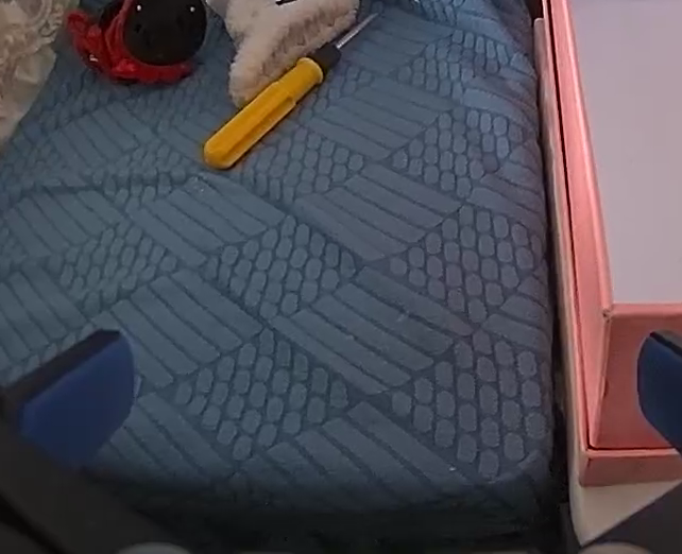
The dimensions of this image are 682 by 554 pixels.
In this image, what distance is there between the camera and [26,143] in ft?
1.851

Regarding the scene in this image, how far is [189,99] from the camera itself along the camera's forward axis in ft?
1.785

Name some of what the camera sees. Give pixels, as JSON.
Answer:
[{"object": "seat", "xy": [267, 258]}]

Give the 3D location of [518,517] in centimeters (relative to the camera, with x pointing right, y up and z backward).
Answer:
(7.7, -10.8, -33.3)

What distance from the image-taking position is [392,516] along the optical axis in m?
0.348

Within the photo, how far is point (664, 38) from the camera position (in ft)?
1.446

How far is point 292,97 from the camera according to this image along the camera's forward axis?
0.492 m

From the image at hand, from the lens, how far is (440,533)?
0.344 m

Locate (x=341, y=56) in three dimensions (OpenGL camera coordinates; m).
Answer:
(0.000, 0.150, -0.525)

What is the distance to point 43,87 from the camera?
0.608 metres

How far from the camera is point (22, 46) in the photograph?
59.3 centimetres

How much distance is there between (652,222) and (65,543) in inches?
13.88
